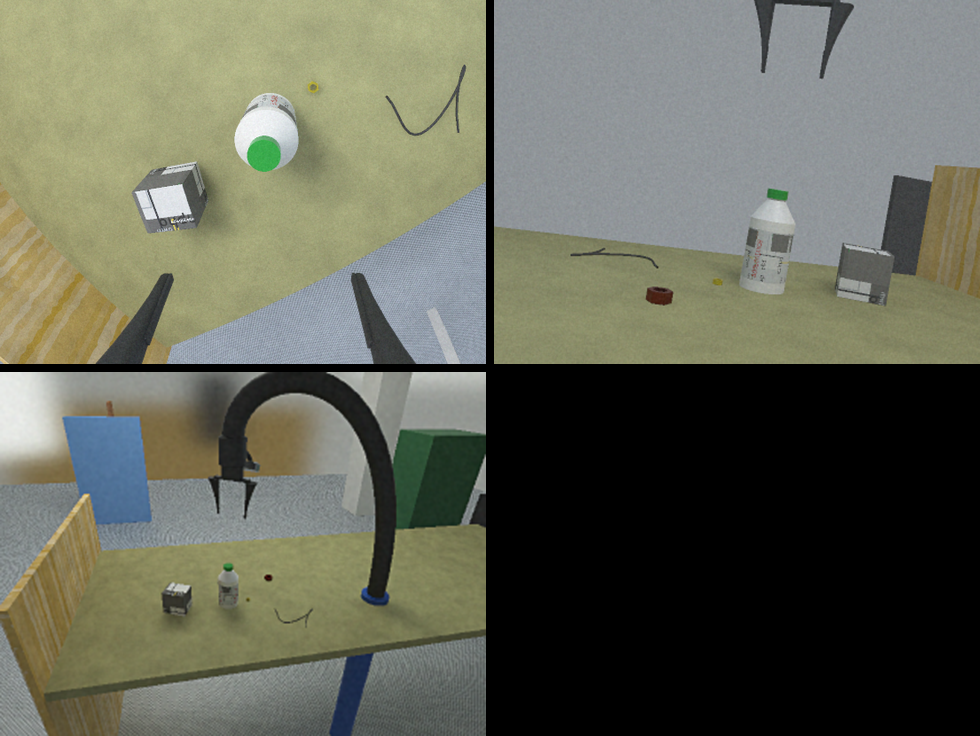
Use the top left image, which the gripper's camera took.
Where along the depth axis is the box at x=171, y=197, counting from the camera? A rough figure will do. Tell me briefly.
Close to 40cm.
What's the camera depth reading for the nut at x=314, y=90? A rough figure will do. Tell me briefly.
Around 39cm.
How far from the camera would you say the bottle at x=267, y=133 is? A rough figure will do. Tell me briefly.
About 30cm from the camera.
Estimate depth: the spot at x=467, y=314. A rough figure will do. Tell me briefly.
Approximately 150cm.
Please report the distance between the lens and the spot at x=475, y=203. A rough figure will do. Answer in a sentence.
The camera is 121cm from the spot at x=475, y=203.
